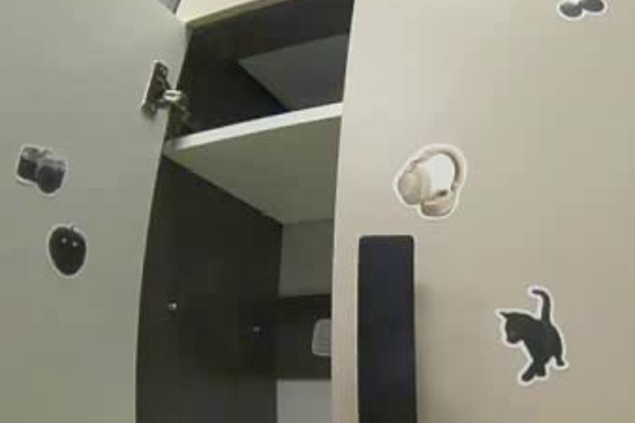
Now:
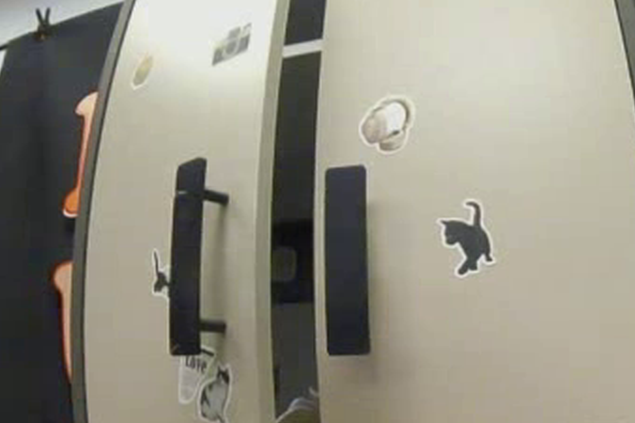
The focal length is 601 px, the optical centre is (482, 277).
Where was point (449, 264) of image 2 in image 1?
[512, 367]
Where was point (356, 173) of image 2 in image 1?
[400, 245]
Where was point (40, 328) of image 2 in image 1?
hidden
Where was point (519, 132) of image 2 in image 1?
[593, 201]
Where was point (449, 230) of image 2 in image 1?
[512, 324]
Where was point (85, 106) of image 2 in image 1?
hidden
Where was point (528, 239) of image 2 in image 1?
[604, 331]
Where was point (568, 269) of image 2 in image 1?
out of view
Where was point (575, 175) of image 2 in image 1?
out of view
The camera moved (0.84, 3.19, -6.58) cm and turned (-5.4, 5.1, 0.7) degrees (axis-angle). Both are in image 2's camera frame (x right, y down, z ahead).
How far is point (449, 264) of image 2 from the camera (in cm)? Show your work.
Match in image 1: (512, 367)
Lens distortion: too large to triangulate
Depth ~ 41.6 cm
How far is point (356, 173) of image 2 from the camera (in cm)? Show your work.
Match in image 1: (400, 245)
Lens distortion: too large to triangulate
Depth ~ 38.9 cm
